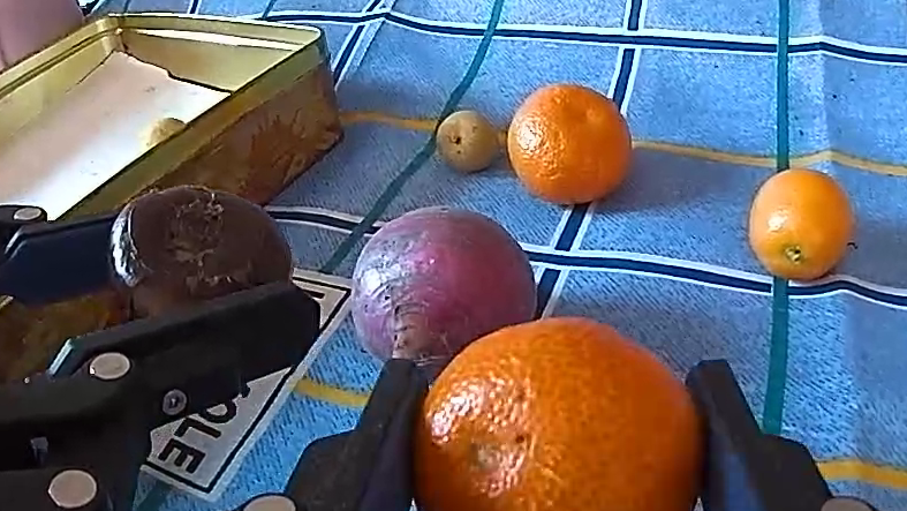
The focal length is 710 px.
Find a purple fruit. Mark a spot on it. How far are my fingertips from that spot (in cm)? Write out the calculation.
Where the fingertips would meet: at (557, 389), depth ≈ 12.9 cm
Purple fruit: at (443, 277), depth ≈ 17.5 cm
Forward = object depth - fingertip depth = 17.5 - 12.9 = 4.6 cm
Right of the fingertips ≈ -2.8 cm
Down from the fingertips ≈ -1.6 cm
Distance = √(forward² + right² + down²) = √(4.6² + (-2.8)² + (-1.6)²) = 5.6 cm
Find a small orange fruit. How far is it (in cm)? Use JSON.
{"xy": [558, 444], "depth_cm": 9.0}
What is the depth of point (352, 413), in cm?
19.0
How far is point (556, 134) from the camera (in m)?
0.258
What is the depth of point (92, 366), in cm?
9.3
